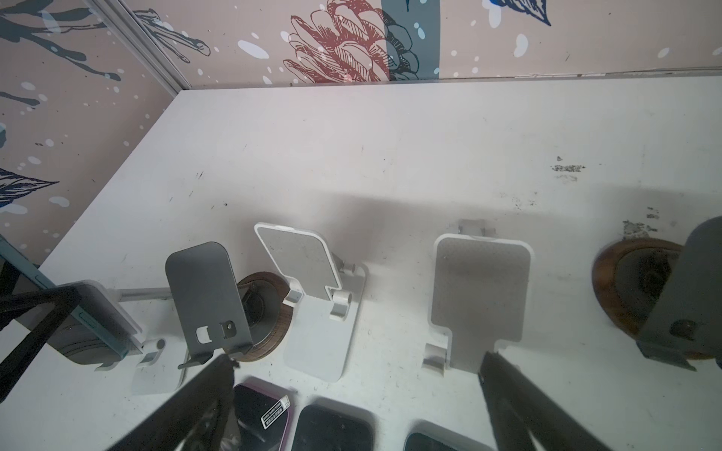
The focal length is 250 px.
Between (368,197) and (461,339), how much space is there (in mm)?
197

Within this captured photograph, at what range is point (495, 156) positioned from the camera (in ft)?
1.039

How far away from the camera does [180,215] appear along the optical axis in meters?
0.412

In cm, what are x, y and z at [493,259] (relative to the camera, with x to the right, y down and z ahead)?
(9.3, 2.5, 17.6)

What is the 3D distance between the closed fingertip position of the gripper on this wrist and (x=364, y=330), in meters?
0.177

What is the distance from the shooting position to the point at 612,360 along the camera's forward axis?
204mm

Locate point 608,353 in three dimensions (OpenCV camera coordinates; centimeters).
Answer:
(20.3, 10.1, 20.7)

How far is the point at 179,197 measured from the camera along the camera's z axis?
43.2 centimetres

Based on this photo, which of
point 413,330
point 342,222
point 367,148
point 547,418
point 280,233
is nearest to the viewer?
point 547,418

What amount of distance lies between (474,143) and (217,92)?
21.68 inches

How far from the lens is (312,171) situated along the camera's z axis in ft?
1.252

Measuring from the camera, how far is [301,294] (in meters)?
0.258

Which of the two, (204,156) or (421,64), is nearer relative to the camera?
(421,64)

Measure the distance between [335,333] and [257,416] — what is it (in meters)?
0.100

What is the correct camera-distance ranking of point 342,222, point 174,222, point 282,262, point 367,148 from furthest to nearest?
point 174,222 > point 367,148 > point 342,222 > point 282,262

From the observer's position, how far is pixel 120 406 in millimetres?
289

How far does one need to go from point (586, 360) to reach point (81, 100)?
0.864 metres

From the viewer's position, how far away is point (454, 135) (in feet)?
1.139

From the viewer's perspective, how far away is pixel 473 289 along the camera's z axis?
0.595 ft

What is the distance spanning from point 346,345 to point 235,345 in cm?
10.4

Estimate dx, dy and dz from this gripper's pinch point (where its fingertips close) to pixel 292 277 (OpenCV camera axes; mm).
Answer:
(-63, 0, 148)

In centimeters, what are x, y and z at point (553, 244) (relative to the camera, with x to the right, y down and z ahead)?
(19.4, 2.2, 25.4)

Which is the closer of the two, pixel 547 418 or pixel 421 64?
pixel 547 418

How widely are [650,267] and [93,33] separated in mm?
915

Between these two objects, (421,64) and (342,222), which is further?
(421,64)

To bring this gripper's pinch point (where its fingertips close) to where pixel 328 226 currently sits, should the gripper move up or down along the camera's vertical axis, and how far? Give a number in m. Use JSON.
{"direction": "up", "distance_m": 0.044}

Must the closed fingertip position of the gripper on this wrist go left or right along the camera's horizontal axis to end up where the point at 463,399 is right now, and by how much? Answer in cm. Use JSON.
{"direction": "right", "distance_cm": 8.9}
